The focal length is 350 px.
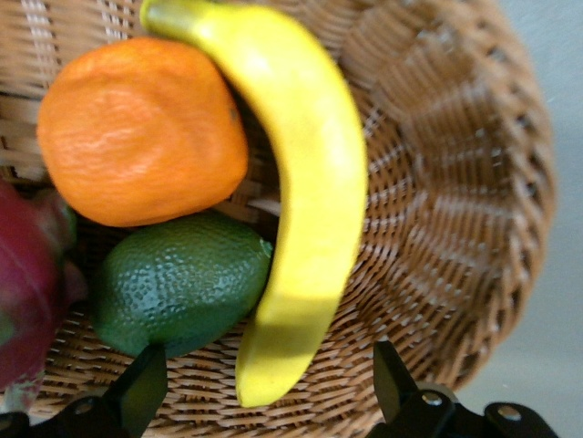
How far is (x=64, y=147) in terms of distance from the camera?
4.45 inches

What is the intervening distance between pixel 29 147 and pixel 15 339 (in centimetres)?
9.7

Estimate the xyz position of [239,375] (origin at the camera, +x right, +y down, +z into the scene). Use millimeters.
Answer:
(-27, 76, 172)

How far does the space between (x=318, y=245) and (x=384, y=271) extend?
6.3 cm

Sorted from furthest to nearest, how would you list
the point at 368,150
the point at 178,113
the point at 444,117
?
the point at 368,150 > the point at 444,117 > the point at 178,113

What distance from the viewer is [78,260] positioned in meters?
0.181

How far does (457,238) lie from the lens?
15.7 centimetres

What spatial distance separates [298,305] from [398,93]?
0.100m

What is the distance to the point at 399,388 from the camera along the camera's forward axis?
11.4cm

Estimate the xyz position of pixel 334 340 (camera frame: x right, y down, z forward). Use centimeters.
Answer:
(2.3, 6.7, 19.6)

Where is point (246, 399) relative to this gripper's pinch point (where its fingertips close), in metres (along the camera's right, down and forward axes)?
(-0.013, 0.029, 0.011)

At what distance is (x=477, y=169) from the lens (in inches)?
5.49

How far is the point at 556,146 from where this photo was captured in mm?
186

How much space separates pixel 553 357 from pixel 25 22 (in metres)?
0.352

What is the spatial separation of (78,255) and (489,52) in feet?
0.653

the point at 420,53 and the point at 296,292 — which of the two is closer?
the point at 420,53

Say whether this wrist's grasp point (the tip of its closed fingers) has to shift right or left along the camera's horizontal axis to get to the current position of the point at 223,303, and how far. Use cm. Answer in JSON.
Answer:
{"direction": "left", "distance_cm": 1.9}

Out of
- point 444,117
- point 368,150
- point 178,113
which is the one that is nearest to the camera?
point 178,113

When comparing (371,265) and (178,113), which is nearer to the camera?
(178,113)

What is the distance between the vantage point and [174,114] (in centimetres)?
11.6

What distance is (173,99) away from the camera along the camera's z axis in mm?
116

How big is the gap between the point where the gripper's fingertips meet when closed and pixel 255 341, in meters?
0.008

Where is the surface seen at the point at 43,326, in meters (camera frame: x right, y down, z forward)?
(-0.090, 0.038, 0.125)

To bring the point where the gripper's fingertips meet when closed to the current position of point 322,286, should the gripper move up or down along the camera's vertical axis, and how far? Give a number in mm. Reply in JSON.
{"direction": "up", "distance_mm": 32}

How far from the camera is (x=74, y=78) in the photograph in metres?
0.113

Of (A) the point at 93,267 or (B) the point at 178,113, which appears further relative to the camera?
(A) the point at 93,267

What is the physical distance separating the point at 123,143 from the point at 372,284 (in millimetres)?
140
